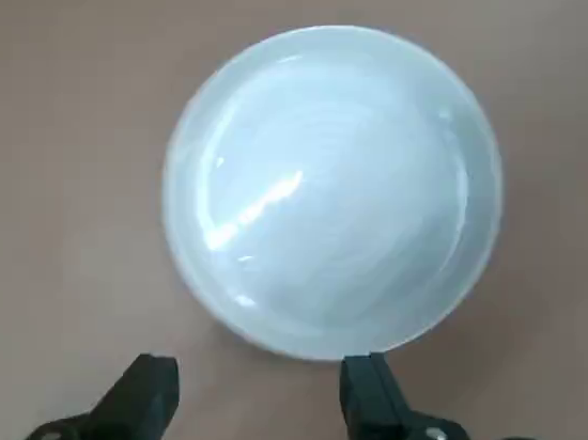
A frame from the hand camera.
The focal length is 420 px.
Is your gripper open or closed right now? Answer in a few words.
It's open.
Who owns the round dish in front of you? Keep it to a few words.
Can't tell from the photo.
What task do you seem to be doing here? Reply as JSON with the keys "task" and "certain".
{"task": "possibly reaching to pick up a plate", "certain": false}
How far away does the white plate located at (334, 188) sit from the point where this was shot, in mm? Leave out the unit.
248
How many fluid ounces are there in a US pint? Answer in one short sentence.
A US pint has 16 US fluid ounces.
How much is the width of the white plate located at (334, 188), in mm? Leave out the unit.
193
